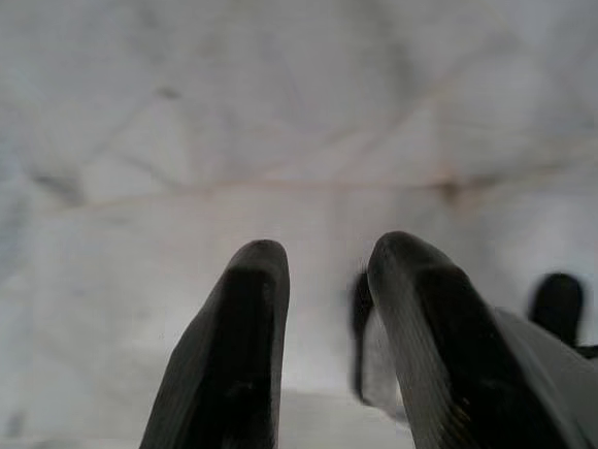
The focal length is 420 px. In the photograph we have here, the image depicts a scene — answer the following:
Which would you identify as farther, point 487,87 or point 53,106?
point 53,106

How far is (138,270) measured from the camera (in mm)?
719

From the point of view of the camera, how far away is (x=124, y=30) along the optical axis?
75.6cm

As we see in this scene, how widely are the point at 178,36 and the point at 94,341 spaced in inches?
21.85

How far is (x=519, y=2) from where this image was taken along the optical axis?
0.716 meters

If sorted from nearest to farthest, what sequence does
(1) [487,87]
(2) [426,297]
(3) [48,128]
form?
1. (2) [426,297]
2. (1) [487,87]
3. (3) [48,128]

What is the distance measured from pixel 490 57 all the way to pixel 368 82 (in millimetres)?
210

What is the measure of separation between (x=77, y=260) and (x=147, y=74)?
351 mm

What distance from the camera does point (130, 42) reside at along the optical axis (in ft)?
2.472

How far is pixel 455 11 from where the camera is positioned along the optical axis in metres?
0.711

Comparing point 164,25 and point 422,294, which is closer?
point 422,294

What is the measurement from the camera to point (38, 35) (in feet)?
2.560

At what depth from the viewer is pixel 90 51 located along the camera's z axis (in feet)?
2.507

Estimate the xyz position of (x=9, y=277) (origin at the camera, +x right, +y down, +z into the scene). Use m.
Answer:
(-0.521, 0.095, 0.755)

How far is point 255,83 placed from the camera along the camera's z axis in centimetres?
72.1

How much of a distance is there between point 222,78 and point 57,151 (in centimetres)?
33.0

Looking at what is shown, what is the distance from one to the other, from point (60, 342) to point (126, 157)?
34.6 cm

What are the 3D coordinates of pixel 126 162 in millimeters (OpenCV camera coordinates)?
(-303, -109, 738)

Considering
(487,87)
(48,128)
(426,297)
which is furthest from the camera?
(48,128)

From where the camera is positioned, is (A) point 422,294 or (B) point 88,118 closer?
(A) point 422,294

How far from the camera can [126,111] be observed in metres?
0.747

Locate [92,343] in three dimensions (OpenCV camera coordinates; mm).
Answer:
(-360, 207, 732)

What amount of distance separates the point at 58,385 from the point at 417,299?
851 millimetres
